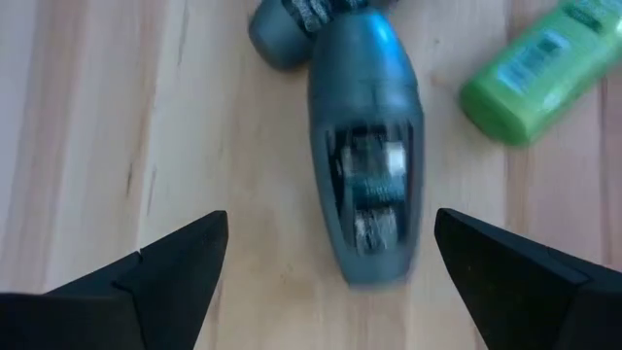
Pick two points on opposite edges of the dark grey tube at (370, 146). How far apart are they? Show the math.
Actual size ≈ 4.2 cm
Endpoints: (313, 151), (423, 143)
Size in pixels = sqrt((423 - 313)^2 + (151 - 143)^2) = 110 px
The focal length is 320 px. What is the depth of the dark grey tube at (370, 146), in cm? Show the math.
Depth = focal length * actual size / size in pixels = 320 * 4.2 / 110 = 12.2 cm
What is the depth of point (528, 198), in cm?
14.7
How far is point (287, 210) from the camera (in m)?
0.153
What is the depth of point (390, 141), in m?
0.116
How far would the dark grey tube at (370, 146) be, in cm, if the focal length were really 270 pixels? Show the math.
Depth = focal length * actual size / size in pixels = 270 * 4.2 / 110 = 10.3 cm
